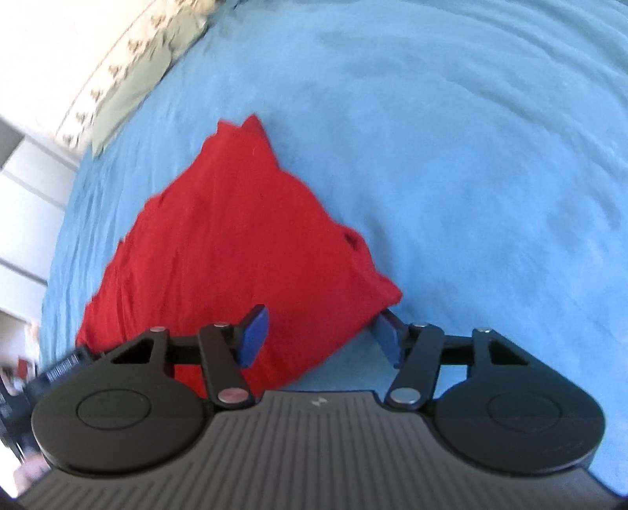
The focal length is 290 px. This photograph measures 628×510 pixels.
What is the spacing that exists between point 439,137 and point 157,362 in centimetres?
18.5

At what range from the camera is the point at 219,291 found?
19.9 cm

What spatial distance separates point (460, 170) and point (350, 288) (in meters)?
0.093

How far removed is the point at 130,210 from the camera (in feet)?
1.288

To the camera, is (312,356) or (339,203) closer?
(312,356)

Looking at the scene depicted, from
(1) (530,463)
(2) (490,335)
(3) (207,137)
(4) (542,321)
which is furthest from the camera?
(3) (207,137)

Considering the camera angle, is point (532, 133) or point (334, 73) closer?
point (532, 133)

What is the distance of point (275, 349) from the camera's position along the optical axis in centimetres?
15.3

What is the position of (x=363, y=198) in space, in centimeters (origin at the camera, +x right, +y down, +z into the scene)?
(2.8, -3.9, 18.0)

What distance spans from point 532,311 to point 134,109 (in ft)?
3.702

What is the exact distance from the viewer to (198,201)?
0.253 metres

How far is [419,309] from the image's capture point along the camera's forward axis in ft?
0.478

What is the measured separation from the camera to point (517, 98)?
0.137 metres

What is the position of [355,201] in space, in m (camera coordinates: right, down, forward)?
(0.023, -0.037, 0.182)

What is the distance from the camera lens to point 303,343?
146mm

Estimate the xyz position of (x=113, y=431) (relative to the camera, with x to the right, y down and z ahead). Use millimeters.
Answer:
(-42, 35, 41)

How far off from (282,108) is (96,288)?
1.290 ft

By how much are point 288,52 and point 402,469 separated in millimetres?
406

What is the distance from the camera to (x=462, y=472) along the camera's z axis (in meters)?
0.037

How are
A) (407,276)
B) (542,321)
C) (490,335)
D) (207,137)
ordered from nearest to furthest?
(490,335)
(542,321)
(407,276)
(207,137)

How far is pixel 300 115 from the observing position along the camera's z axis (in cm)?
24.0

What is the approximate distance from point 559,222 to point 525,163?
3.9 centimetres

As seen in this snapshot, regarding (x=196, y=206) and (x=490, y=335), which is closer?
(x=490, y=335)
